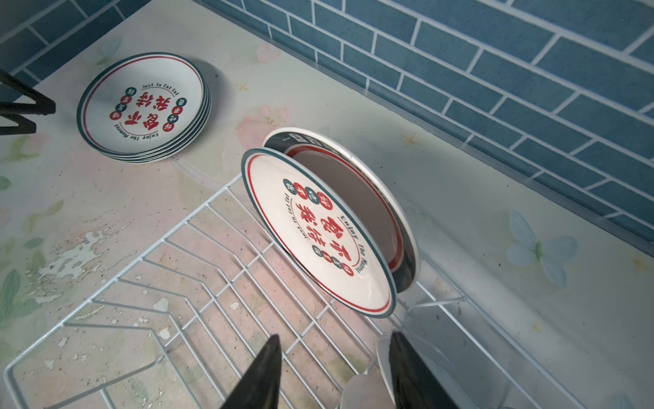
* **the plate at <314, 225> left or right of hand:** left
* **fingertips to the plate at <314, 225> along approach axis:** 15.6 cm
